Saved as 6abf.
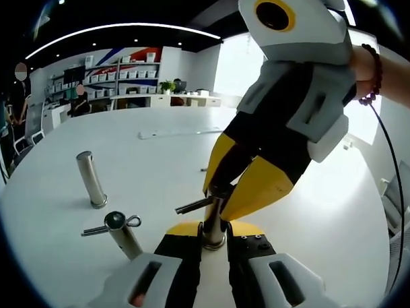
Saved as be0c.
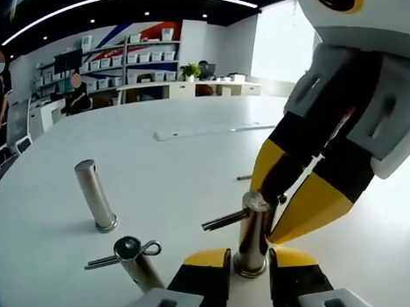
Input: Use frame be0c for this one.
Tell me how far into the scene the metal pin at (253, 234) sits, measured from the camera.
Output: 0.09 m
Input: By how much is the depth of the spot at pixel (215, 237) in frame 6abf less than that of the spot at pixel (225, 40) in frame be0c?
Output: 4.72 m
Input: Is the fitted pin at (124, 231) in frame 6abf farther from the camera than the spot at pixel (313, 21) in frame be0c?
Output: no
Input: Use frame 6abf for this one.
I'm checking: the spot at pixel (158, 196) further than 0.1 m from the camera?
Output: yes
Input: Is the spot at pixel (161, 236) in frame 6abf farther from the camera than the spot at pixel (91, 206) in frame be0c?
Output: no
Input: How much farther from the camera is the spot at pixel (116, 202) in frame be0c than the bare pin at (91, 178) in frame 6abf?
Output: 0.07 m
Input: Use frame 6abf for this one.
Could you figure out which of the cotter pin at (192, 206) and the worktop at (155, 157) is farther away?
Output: the worktop
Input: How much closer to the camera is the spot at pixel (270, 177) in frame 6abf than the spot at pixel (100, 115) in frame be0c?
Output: 0.57 m
